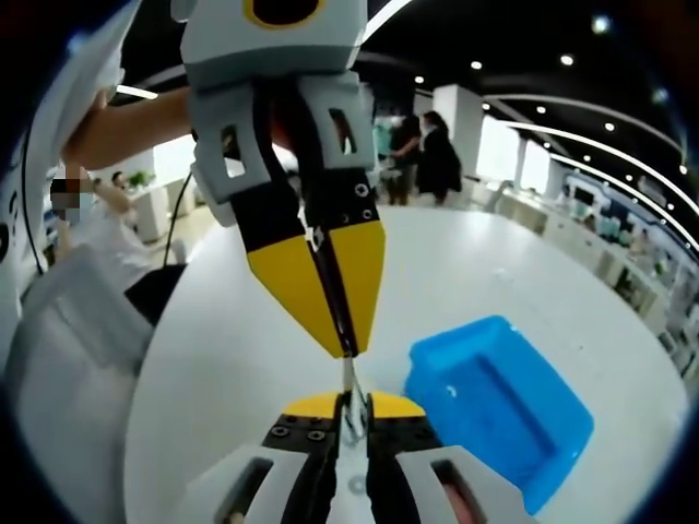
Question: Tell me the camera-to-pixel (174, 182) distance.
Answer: 2445 millimetres

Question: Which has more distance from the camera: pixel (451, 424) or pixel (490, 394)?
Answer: pixel (490, 394)

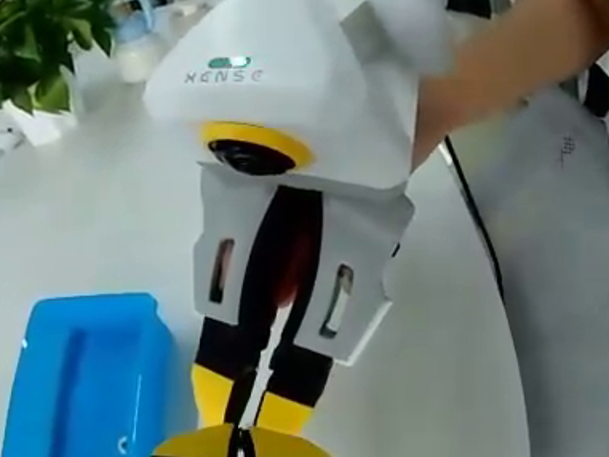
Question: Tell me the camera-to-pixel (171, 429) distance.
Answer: 208 millimetres

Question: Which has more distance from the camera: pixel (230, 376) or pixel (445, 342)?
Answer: pixel (445, 342)

